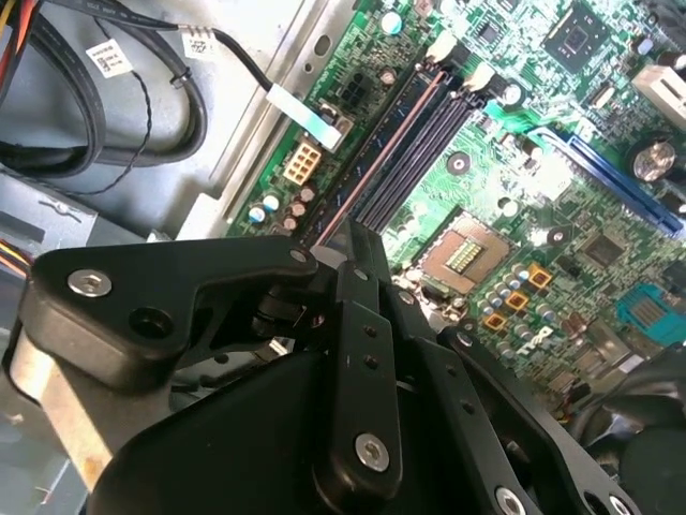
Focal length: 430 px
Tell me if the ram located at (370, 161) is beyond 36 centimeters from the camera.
No
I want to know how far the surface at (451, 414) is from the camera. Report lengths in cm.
Around 7.7 centimeters
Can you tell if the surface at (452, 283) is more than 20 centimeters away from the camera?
Yes
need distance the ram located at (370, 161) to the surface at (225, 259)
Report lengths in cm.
Around 10.0 centimeters
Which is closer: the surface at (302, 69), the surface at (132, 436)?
The surface at (132, 436)
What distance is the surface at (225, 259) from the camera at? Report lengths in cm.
Around 9.5 centimeters
